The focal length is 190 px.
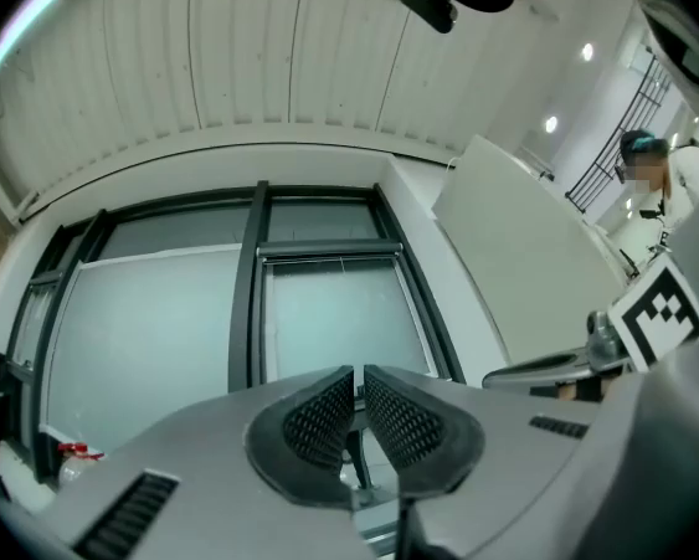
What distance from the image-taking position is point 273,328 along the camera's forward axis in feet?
2.724

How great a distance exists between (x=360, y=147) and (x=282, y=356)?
4.949ft

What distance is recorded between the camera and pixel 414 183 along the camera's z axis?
3.679ft

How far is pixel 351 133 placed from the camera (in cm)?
129.2

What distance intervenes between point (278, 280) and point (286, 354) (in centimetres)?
39.3

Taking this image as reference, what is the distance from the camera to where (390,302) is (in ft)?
3.332

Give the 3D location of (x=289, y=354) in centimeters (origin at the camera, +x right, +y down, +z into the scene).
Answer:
(-26.6, 33.2, 78.7)

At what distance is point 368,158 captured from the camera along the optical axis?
1.289 metres

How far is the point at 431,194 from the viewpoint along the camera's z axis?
1.100m

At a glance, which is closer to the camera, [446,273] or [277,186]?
[446,273]

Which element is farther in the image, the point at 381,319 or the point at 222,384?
the point at 381,319

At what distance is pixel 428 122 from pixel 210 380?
2.380 m

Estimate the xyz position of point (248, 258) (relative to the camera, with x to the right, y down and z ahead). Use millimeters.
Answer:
(-499, -104, 871)

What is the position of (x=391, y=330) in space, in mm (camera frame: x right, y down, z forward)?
(215, 262, 927)

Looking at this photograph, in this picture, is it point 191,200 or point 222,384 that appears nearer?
point 222,384

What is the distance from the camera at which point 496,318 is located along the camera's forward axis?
22.13 inches

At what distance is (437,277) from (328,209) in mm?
1014

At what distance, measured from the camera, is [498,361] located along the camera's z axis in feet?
1.795

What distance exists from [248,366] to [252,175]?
1298 millimetres

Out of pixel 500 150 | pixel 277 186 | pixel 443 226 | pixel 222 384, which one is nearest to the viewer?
pixel 500 150

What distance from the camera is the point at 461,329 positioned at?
74.9 centimetres

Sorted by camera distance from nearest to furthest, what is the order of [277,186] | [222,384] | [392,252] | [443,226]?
[222,384] → [443,226] → [392,252] → [277,186]

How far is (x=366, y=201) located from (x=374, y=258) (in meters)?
0.707
